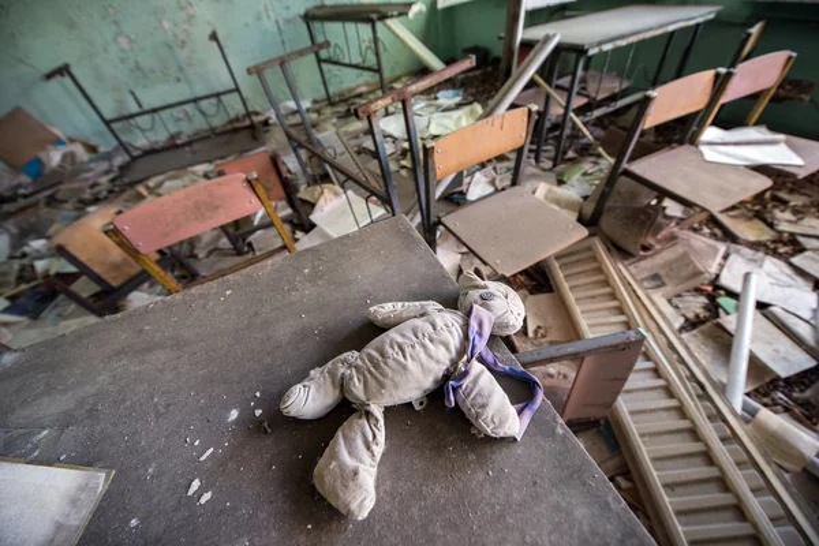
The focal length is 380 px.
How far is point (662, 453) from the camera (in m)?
0.726
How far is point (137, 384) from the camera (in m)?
0.534
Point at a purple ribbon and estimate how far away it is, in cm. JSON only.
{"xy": [493, 363], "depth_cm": 48.0}
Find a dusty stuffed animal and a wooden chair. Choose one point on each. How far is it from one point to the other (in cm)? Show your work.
Dusty stuffed animal: pixel (408, 380), depth: about 43.9 cm
Wooden chair: pixel (191, 221), depth: about 83.1 cm
Difference across the image: about 52.8 cm
Depth difference = 83.1 - 43.9 = 39.2 cm
Straight-line distance = sqrt(difference across the image^2 + depth difference^2) = sqrt(52.8^2 + 39.2^2) = 65.8 cm
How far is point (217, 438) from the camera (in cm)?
47.6
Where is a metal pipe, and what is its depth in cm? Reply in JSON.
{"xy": [741, 344], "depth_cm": 87.7}
